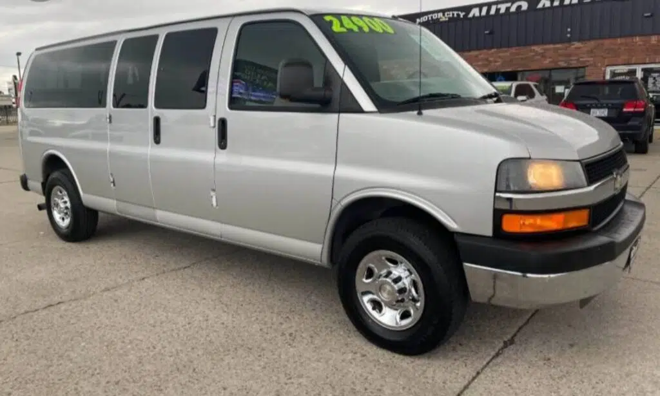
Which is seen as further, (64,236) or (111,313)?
(64,236)

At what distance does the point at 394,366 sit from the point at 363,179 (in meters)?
1.04

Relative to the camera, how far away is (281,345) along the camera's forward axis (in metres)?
3.33

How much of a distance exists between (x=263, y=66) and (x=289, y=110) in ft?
1.37

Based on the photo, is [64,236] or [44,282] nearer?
[44,282]

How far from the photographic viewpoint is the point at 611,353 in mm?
3162

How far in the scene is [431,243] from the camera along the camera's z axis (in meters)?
2.94

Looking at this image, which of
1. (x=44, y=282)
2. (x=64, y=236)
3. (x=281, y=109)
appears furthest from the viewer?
(x=64, y=236)

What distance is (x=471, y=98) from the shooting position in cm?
362

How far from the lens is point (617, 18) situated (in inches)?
770

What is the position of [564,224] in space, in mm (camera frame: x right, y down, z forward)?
(1142, 128, 2734)

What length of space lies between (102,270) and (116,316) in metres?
1.12

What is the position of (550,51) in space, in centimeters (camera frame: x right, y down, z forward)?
(824, -548, 2100)

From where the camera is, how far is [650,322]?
352cm

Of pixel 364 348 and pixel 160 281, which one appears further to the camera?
pixel 160 281

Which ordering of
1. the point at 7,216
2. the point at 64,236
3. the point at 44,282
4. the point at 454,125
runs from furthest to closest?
the point at 7,216 > the point at 64,236 > the point at 44,282 > the point at 454,125

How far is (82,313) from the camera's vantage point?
12.5 feet

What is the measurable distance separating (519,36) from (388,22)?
1966 cm

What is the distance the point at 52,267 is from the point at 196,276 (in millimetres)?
1339

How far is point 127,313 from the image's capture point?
380 centimetres

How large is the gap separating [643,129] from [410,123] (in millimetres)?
9897

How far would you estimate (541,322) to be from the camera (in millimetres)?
3590

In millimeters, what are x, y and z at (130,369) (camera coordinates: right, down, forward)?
(-1081, 932, 3049)
